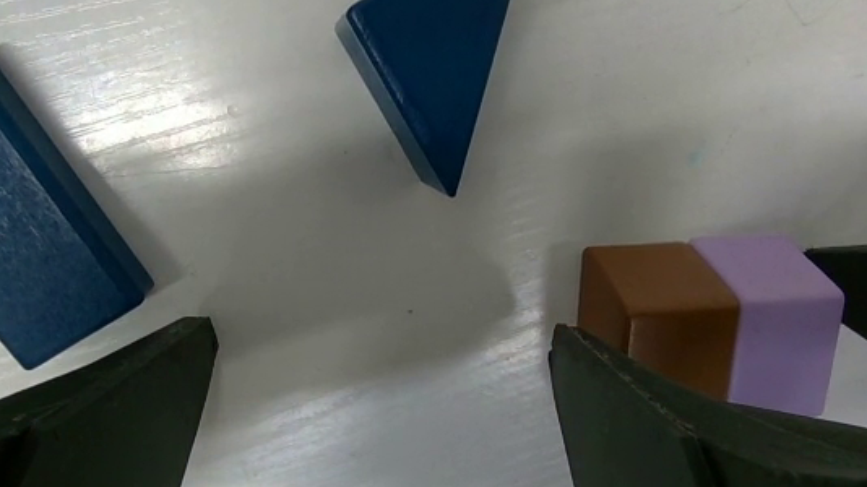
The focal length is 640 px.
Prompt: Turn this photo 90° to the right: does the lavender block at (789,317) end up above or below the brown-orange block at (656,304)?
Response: below

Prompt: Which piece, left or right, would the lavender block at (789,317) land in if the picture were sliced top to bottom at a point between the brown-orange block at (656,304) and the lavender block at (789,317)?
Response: right

